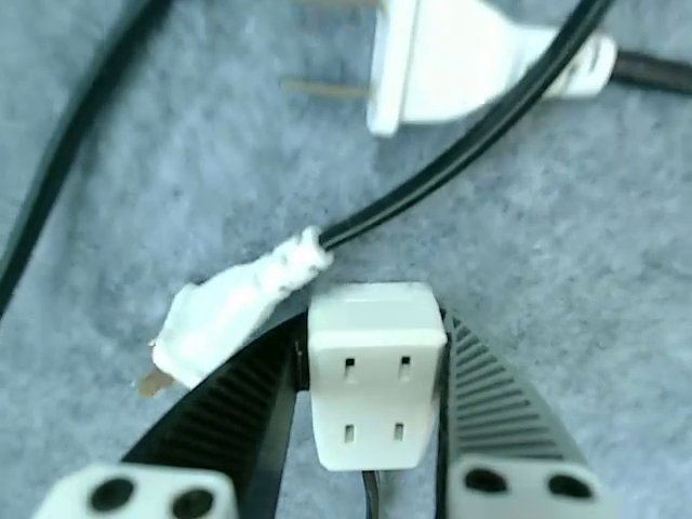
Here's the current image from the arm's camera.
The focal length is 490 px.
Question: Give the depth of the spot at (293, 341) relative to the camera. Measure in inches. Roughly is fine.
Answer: 5

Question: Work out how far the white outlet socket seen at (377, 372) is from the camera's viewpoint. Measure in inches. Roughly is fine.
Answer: 4

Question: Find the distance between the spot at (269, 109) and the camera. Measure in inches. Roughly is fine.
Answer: 4

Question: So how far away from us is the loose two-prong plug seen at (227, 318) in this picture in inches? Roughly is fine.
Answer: 4

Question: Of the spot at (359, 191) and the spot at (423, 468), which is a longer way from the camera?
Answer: spot at (423, 468)

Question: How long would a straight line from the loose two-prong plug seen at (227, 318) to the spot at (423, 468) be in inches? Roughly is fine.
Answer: 4

